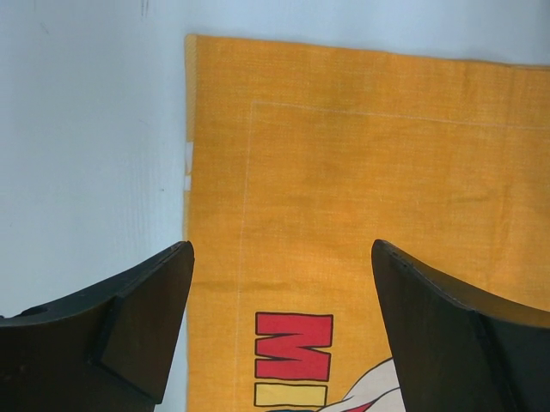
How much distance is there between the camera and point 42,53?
0.253 meters

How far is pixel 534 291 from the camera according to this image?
328 mm

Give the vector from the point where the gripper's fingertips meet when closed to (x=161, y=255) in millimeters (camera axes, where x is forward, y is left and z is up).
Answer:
(-22, 46, 1)

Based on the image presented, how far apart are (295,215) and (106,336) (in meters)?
0.224

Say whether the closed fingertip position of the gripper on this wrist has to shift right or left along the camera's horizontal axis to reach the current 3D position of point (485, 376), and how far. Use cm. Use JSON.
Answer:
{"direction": "right", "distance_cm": 4.0}

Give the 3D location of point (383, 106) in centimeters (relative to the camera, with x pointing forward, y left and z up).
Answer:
(28.0, -8.7, 8.4)

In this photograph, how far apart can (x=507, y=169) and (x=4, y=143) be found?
1.401 feet

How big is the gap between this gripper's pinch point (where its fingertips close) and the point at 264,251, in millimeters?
152

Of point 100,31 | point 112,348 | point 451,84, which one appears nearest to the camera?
point 112,348

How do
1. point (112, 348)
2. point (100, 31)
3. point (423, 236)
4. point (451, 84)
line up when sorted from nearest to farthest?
1. point (112, 348)
2. point (100, 31)
3. point (451, 84)
4. point (423, 236)

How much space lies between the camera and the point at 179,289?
13.1 cm

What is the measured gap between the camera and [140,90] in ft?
0.867

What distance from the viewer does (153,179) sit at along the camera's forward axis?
0.281m

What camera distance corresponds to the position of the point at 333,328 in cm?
32.0

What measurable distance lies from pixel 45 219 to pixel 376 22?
0.319m

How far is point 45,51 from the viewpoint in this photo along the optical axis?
9.96 inches

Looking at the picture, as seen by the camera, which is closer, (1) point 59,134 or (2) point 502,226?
(1) point 59,134

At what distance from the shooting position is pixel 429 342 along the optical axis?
0.090m

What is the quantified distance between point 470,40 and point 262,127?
0.615ft

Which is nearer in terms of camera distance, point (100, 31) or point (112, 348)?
point (112, 348)

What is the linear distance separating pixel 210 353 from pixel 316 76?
0.879 feet

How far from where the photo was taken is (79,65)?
25.7cm

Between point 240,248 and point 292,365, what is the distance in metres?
0.131

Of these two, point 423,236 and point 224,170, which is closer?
point 224,170

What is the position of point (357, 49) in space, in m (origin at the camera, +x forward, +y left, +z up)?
(0.270, -0.064, 0.127)

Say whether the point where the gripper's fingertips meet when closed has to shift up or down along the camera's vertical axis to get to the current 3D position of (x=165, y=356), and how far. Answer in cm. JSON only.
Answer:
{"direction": "down", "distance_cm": 3.3}

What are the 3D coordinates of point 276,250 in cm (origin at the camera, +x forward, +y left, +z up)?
(30.0, 0.3, -3.9)
